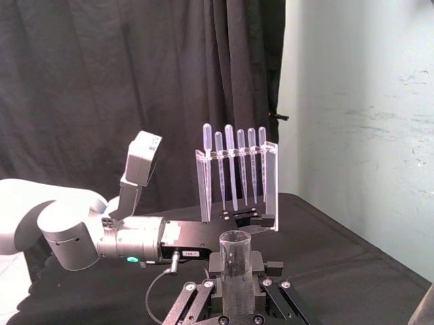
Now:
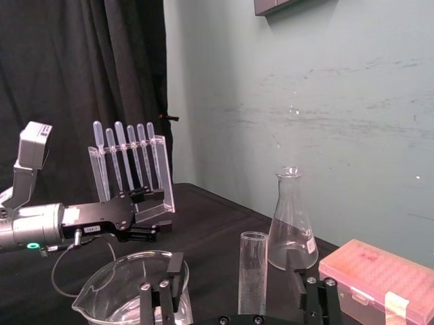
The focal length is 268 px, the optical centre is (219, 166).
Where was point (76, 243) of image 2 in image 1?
[173, 269]
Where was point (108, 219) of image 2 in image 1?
[208, 246]
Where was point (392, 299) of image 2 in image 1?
out of view
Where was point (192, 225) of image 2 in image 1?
[298, 253]
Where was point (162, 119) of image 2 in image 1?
[270, 117]
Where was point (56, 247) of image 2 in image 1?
[154, 262]
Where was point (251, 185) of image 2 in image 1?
[368, 205]
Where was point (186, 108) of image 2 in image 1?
[297, 104]
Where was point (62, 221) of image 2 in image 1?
[162, 239]
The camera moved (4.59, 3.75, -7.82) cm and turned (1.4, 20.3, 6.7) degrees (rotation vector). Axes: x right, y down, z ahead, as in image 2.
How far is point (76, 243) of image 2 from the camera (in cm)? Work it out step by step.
Match in image 1: (173, 269)
Lens distortion: small
Without the rotation = (173, 269) rotated by (-1.4, -20.3, -6.7) degrees = (79, 302)
Shift in y = 302 - 243 = 59 px
Pixels from centre = 302 - 166 = 136 px
Depth = (focal length · move down - pixels from centre · move ahead) / shift = (268 · 3.75 - 136 · (-7.82)) / 59 = (1005 - (-1063.52)) / 59 = 2068.52 / 59 = 35.1 cm
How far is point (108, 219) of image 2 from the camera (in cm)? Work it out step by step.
Match in image 1: (208, 246)
Lens distortion: small
Without the rotation = (208, 246) rotated by (-1.4, -20.3, -6.7) degrees = (118, 266)
Shift in y = 266 - 219 = 47 px
Pixels from centre = 266 - 166 = 100 px
Depth = (focal length · move down - pixels from centre · move ahead) / shift = (268 · 3.75 - 100 · (-7.82)) / 47 = (1005 - (-782)) / 47 = 1787 / 47 = 38.0 cm
